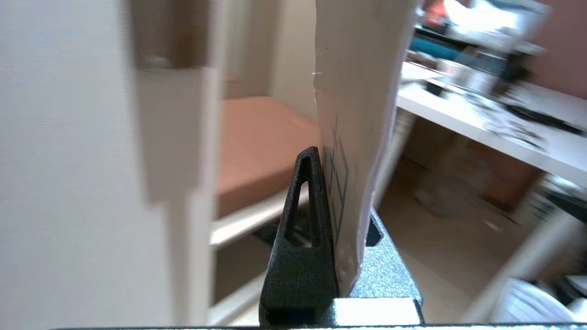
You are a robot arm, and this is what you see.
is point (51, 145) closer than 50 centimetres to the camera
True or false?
true
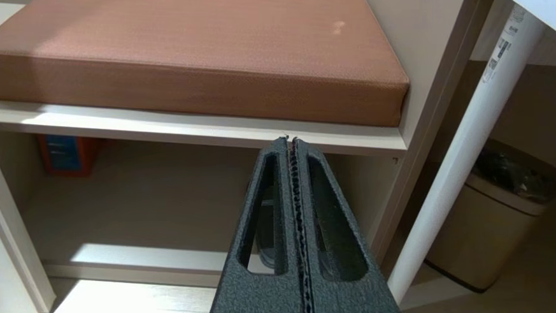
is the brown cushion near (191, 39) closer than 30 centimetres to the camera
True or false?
false
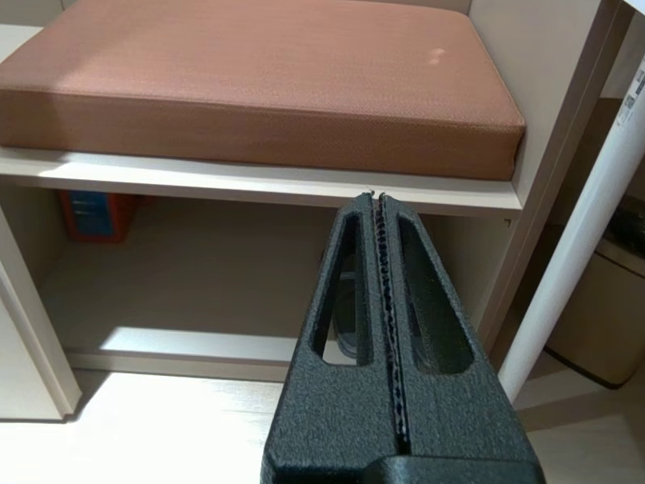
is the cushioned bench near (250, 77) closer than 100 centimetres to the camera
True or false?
true
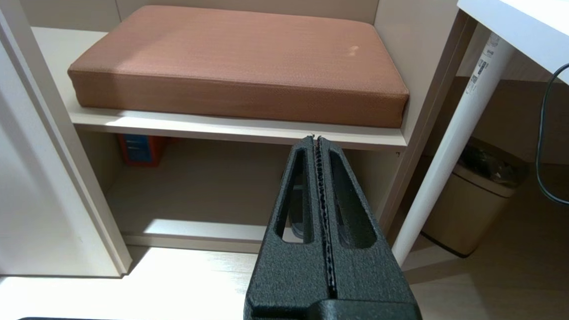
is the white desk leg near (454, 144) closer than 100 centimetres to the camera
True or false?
true
